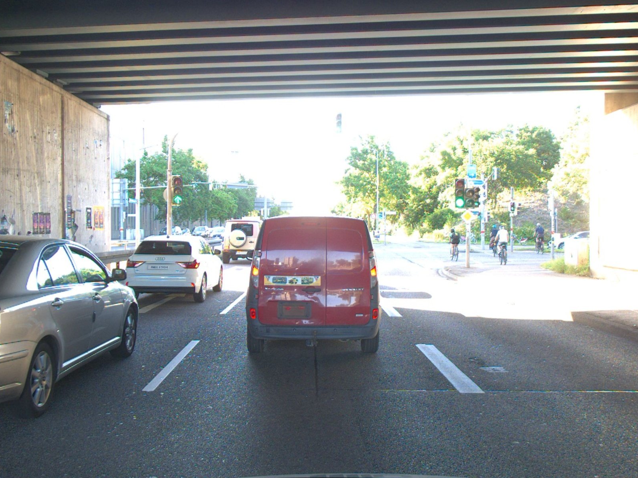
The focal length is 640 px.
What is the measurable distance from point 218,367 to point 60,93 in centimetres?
1115

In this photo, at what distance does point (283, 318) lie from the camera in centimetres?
782

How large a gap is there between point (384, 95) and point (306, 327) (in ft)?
39.1

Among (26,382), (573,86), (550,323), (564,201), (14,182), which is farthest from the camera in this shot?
(564,201)

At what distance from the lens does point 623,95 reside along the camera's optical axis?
18729 millimetres

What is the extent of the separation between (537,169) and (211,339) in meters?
68.2

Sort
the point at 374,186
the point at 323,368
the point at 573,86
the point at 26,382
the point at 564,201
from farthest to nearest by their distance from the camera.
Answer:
the point at 374,186
the point at 564,201
the point at 573,86
the point at 323,368
the point at 26,382

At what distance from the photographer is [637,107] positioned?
16.9 meters

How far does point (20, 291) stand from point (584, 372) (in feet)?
19.5

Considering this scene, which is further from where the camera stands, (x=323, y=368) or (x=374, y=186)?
(x=374, y=186)

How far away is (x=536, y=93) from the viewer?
714 inches

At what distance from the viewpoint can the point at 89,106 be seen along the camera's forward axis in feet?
59.4

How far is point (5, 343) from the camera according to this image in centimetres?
472

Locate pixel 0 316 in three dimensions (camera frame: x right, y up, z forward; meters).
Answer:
(-2.34, -0.54, 4.76)

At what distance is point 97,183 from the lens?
18839 mm

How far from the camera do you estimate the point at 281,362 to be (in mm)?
7792

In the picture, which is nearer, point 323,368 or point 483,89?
point 323,368

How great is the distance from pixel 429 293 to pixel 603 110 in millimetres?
7781

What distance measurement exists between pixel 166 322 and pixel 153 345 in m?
2.27

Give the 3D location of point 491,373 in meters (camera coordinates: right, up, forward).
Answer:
(1.95, -1.46, 7.27)

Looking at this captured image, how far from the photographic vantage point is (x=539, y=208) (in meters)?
68.7

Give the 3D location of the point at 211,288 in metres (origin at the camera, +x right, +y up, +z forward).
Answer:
(-2.54, -1.12, 15.21)

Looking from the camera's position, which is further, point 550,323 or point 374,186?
point 374,186
